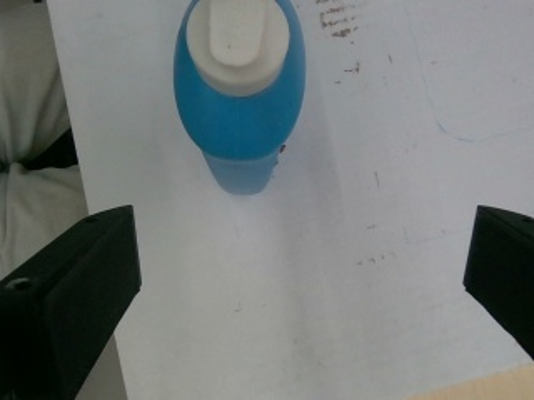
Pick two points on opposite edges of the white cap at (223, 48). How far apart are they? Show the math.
True size ~ 3.1 cm
Opposite edges: (189, 48), (287, 48)
Apparent size = 287 - 189 = 98 px
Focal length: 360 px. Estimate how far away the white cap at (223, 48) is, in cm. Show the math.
Distance = focal length * true size / apparent size = 360 * 3.1 / 98 = 11.4 cm
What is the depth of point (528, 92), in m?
0.318
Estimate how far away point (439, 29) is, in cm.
31.8
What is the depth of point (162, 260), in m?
0.292
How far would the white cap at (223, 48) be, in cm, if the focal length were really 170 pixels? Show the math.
Distance = focal length * true size / apparent size = 170 * 3.1 / 98 = 5.4 cm
